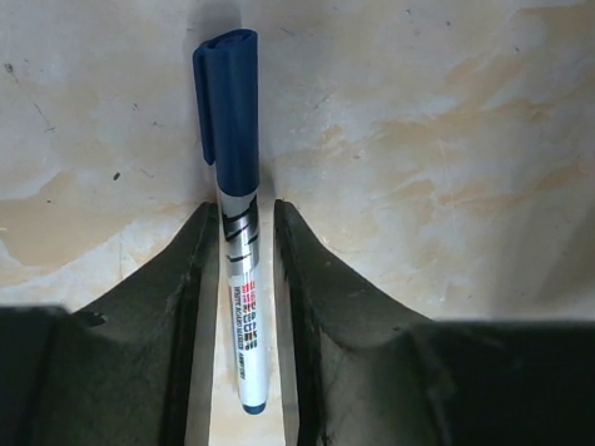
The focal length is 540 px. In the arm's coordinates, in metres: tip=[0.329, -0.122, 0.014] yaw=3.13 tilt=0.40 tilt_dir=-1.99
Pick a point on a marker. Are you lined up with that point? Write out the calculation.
Marker: at (227, 54)
Where the gripper would land: (245, 215)
Offset right in the image ≈ -0.005 m
Offset up in the image ≈ 0.048 m
Image right, in the arm's axes = (cos(yaw), sin(yaw)) = (cos(3.13), sin(3.13)) = (-1.000, 0.012)
Image up, in the arm's axes = (-sin(yaw), cos(yaw)) = (-0.012, -1.000)
Move = offset right × image right + offset up × image up = -0.005 × (-1.000, 0.012) + 0.048 × (-0.012, -1.000) = (0.004, -0.048) m
Target = tip + move = (0.329, -0.122) + (0.004, -0.048) = (0.333, -0.170) m
Length of the move = √(0.004² + (-0.048)²) = 0.048 m
Lined up (within 0.02 m)? 0.048 ≥ 0.02, so no
